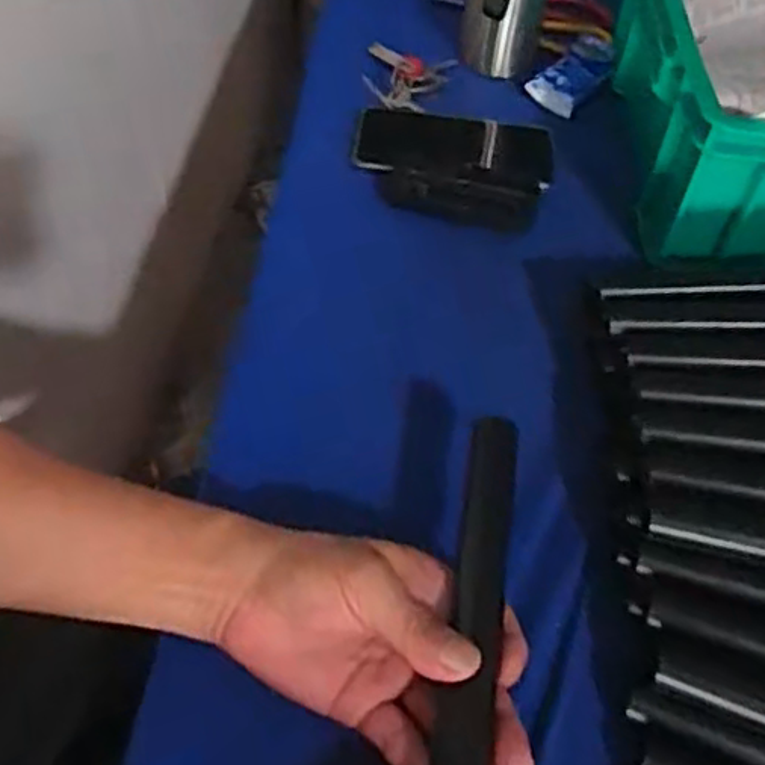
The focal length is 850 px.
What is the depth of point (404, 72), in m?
0.751
